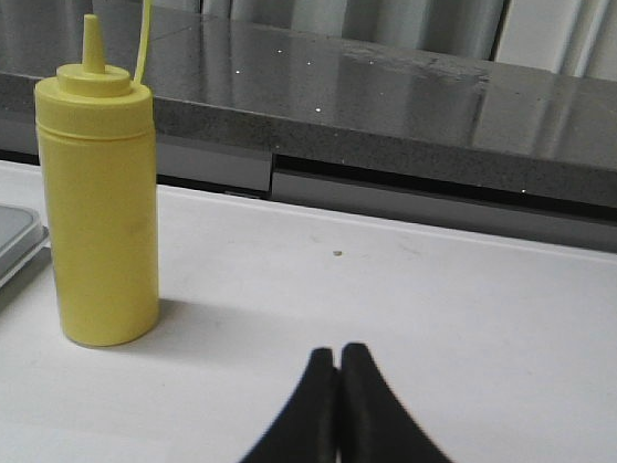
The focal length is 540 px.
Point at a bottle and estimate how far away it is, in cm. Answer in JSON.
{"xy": [94, 113], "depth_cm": 28.7}
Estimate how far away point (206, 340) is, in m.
0.378
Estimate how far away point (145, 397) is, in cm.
32.6
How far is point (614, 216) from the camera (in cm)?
59.5
